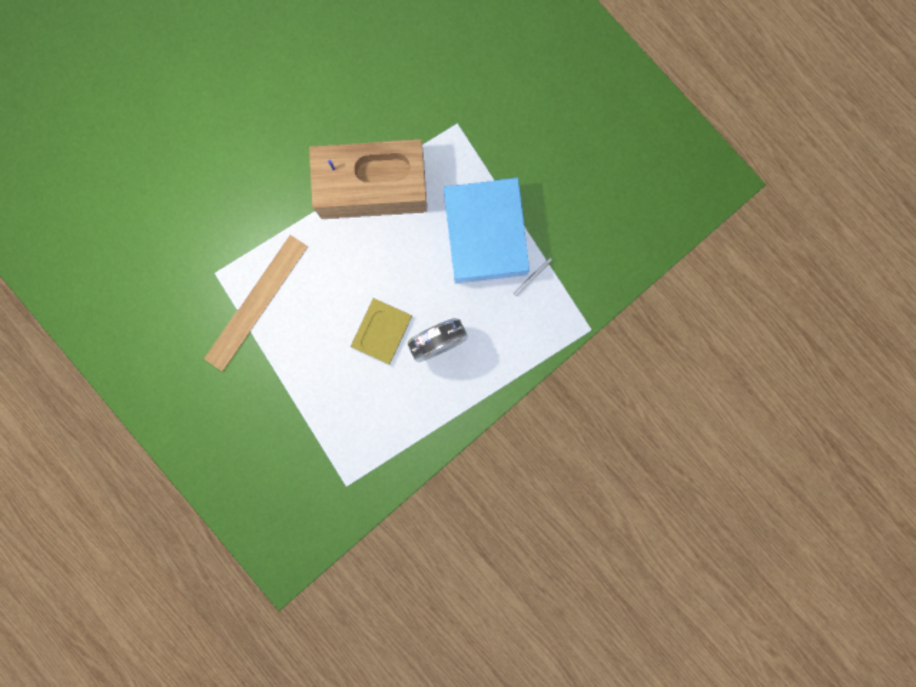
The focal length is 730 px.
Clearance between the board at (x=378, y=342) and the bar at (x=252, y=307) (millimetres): 126 millimetres
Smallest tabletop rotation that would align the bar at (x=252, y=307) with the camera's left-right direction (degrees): 57 degrees
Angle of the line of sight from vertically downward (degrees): 4 degrees
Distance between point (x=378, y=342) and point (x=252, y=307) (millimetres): 197 millimetres
